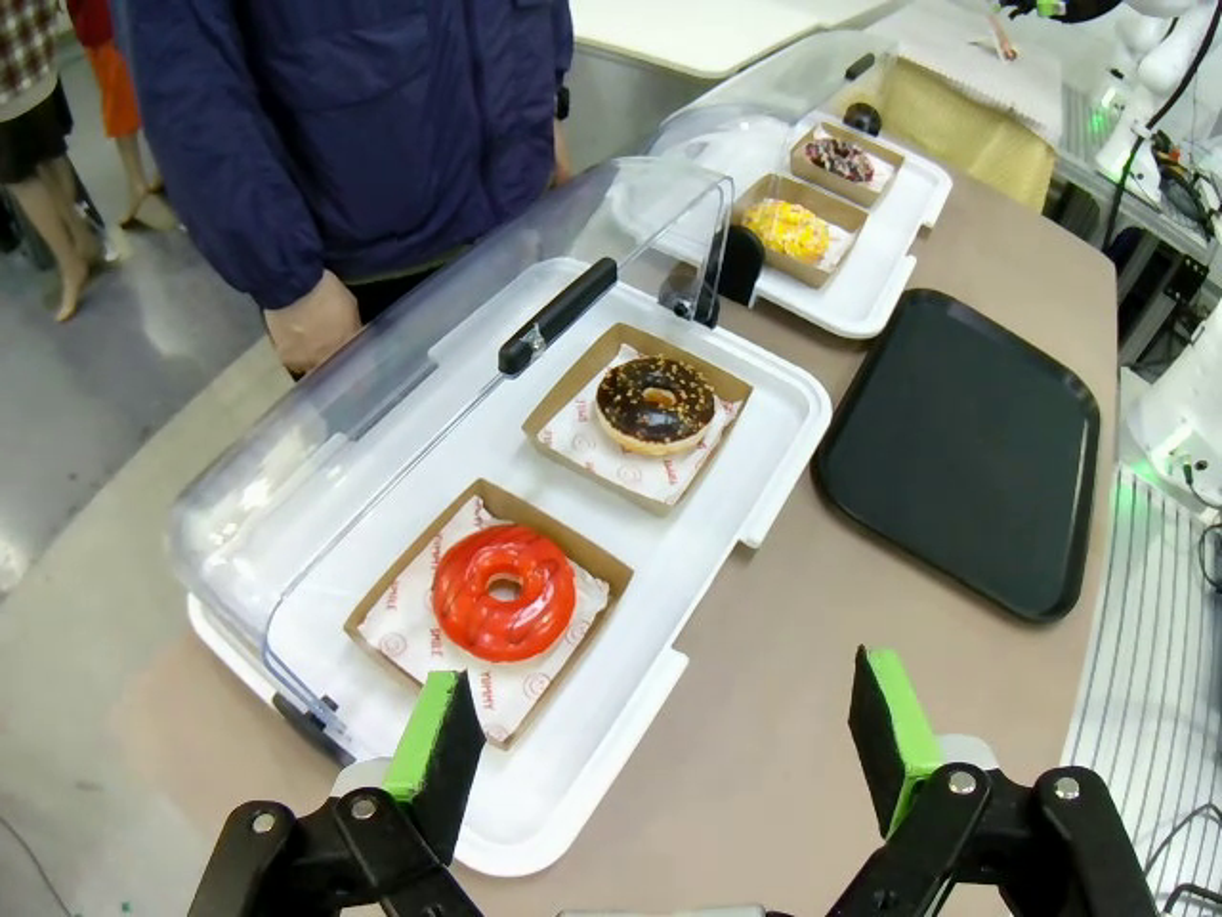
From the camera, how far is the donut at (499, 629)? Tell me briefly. About 16.0 in.
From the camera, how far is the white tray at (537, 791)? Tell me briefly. About 15.0 in.
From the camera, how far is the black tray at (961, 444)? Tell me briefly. About 23.0 in.
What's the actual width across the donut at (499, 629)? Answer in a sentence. I'd estimate 3.5 in.
